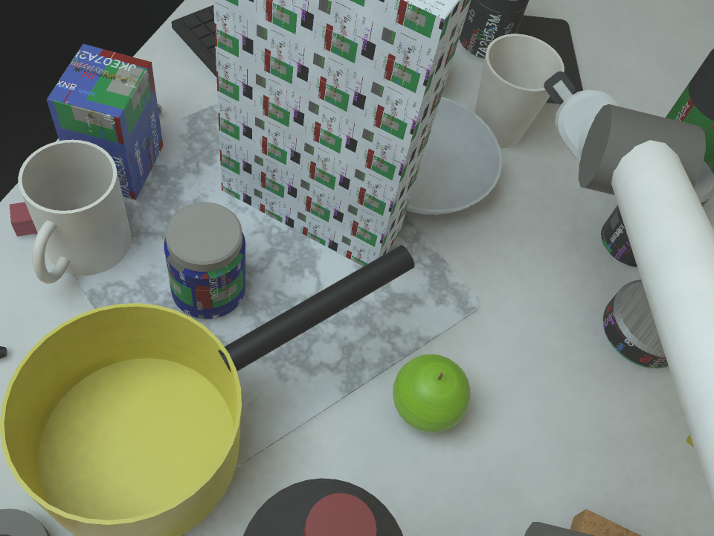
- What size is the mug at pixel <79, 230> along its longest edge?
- 12.5 cm
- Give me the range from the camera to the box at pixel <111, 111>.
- 65.9 cm
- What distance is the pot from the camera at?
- 64.1 cm
